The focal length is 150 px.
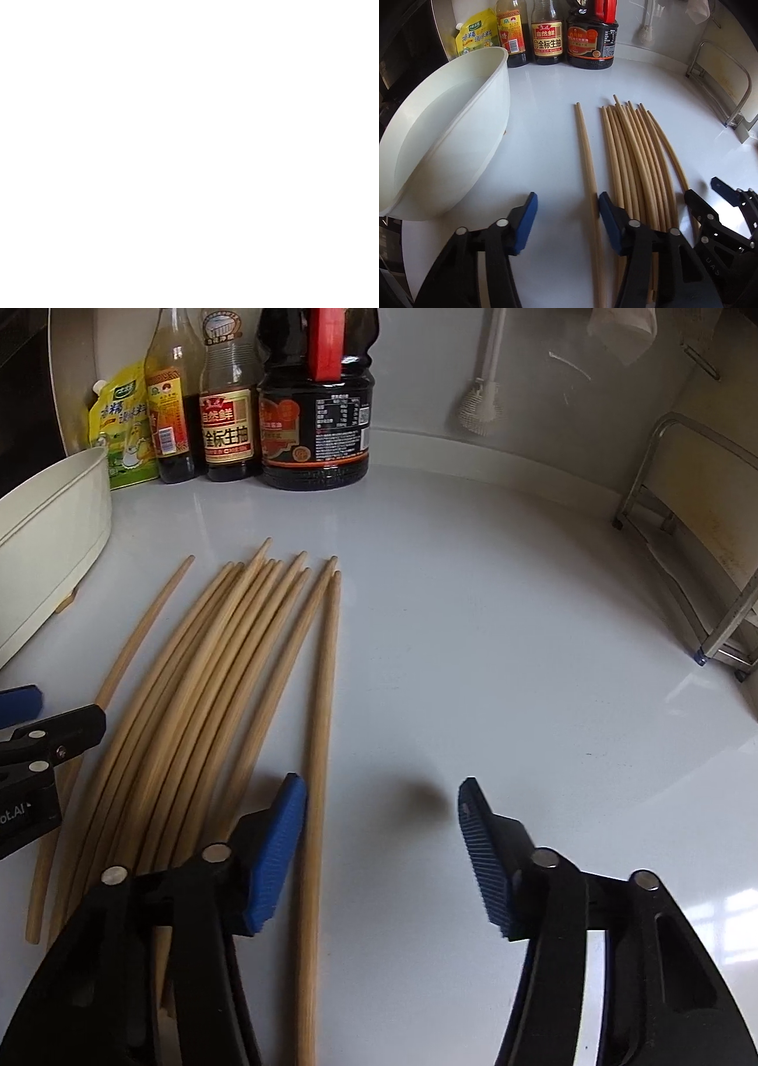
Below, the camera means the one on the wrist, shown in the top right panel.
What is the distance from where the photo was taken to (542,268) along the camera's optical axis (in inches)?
3.76

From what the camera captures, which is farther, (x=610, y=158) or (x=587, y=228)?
(x=610, y=158)

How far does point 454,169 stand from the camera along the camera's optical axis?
8.3 centimetres

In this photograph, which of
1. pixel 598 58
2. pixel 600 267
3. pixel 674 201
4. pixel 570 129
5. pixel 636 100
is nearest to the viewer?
pixel 600 267

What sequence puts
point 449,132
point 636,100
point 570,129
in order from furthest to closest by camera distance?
point 636,100, point 570,129, point 449,132

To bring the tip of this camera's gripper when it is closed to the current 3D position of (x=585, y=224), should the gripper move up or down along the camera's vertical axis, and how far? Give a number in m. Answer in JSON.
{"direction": "down", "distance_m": 0.022}

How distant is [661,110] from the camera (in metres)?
0.190

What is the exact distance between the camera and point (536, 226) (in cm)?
11.5

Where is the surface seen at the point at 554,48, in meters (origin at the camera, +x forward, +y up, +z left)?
(0.225, 0.218, 0.027)

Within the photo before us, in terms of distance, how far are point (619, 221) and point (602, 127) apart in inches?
4.72

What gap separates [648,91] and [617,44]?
17.0 centimetres

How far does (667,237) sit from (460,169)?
150 millimetres

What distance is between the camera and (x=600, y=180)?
0.136 m

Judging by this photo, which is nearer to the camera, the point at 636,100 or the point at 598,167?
the point at 598,167

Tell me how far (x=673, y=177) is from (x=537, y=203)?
0.494 ft

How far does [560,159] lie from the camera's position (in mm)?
148

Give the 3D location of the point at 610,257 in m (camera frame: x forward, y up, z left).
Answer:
(0.100, -0.085, -0.037)

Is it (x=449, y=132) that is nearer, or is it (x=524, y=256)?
(x=449, y=132)

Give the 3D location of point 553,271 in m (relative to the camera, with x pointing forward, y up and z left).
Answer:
(0.095, -0.094, 0.012)

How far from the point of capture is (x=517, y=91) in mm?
211

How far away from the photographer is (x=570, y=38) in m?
0.204

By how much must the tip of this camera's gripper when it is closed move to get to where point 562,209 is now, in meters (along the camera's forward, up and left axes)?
(-0.007, -0.010, 0.004)

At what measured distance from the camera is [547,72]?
0.241 metres

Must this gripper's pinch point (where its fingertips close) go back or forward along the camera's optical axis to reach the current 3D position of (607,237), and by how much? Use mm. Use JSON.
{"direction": "back", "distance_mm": 21}

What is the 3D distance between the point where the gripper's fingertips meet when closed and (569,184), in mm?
11

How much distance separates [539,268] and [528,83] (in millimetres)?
263

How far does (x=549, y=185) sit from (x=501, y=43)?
1.006 feet
